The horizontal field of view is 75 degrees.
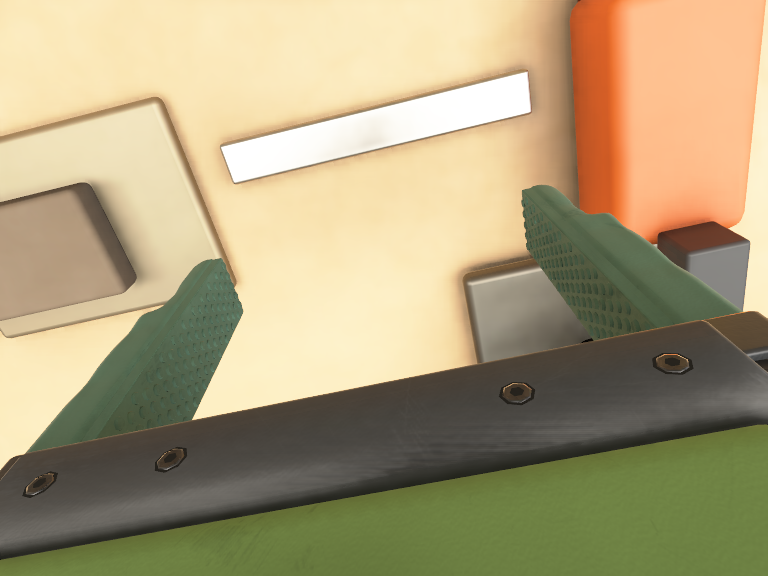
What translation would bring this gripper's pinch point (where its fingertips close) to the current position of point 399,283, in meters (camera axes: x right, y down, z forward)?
(0.013, 0.010, 0.113)

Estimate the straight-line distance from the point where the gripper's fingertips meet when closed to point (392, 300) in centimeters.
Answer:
12.1

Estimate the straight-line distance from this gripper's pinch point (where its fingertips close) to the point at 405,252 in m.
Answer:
0.106

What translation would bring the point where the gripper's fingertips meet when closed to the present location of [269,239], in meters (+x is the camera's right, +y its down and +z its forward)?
(-0.062, -0.015, 0.099)

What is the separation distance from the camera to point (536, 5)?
0.768 feet

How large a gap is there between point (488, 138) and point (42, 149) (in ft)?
0.752

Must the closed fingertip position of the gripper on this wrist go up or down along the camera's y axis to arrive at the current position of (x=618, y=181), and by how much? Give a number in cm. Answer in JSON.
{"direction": "up", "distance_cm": 3.4}

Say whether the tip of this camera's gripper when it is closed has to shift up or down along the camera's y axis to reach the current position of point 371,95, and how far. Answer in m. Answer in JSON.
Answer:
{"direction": "up", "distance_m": 0.084}

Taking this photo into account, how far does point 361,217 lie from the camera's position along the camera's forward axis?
280mm

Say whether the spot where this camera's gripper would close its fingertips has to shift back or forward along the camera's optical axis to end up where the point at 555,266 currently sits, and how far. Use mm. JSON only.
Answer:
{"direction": "back", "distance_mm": 36}

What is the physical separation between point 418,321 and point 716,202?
16.6 cm

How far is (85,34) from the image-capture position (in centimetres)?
23.6

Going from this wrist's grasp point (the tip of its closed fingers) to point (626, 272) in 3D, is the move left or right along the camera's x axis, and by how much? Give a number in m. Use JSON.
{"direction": "right", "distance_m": 0.057}

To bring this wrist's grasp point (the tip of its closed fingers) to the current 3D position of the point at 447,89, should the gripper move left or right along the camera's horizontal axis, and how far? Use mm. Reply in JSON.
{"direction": "right", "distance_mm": 35}

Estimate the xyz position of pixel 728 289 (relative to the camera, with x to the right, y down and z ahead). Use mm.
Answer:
(147, 1, 212)

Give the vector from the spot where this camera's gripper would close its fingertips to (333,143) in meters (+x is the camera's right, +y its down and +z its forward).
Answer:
(-0.023, -0.061, 0.070)

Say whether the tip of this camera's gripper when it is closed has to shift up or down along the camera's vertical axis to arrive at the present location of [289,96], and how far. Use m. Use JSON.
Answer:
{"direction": "up", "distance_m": 0.084}

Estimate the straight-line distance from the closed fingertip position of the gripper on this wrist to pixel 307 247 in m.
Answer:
0.110

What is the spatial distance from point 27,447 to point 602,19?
43.3cm

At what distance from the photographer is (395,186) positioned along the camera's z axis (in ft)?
0.892
